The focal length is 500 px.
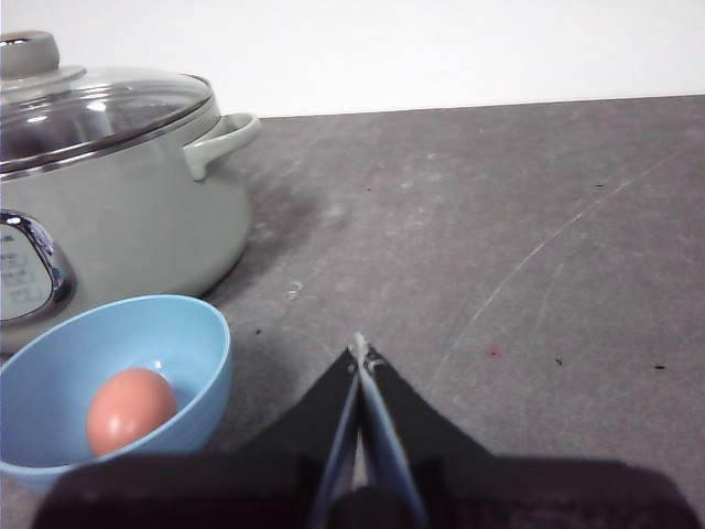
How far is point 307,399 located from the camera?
98 mm

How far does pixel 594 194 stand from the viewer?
46.3cm

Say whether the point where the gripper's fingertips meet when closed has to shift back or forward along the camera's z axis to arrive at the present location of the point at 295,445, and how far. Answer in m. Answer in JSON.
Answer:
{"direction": "back", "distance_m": 0.053}

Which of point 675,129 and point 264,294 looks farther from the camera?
point 675,129

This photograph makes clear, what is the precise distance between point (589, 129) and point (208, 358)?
533 millimetres

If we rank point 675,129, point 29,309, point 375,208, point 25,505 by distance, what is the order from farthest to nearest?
point 675,129, point 375,208, point 29,309, point 25,505

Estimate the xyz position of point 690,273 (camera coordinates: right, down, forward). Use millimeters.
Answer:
(229, 8, 348)

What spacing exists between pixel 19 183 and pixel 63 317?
8.8 cm

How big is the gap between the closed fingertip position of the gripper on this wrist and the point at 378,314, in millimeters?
218

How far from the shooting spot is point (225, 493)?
5.2 centimetres

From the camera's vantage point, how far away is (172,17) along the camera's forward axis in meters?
0.769

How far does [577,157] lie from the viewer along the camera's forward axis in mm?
540

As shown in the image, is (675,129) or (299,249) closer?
(299,249)

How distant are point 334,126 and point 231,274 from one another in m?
0.399

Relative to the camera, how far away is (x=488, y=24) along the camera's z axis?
69.2 centimetres

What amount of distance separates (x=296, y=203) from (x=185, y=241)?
19.9 centimetres

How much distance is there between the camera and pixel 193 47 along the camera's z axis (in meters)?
0.790

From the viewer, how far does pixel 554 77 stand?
707 mm

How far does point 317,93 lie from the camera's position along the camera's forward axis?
79.2 cm

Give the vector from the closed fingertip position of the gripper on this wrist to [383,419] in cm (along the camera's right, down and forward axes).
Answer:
(0.4, 0.3, -4.2)

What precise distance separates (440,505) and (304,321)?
29.9 cm

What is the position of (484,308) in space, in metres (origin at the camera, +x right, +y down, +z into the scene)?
(0.085, 0.031, 0.343)

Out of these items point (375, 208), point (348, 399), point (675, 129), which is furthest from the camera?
point (675, 129)

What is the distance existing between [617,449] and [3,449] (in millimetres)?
290

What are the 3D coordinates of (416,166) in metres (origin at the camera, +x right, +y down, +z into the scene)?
(0.064, -0.111, 0.574)

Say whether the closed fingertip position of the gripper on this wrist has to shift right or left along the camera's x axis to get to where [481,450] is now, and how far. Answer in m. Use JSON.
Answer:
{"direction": "right", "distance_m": 0.021}

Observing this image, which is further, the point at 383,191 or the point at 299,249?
the point at 383,191
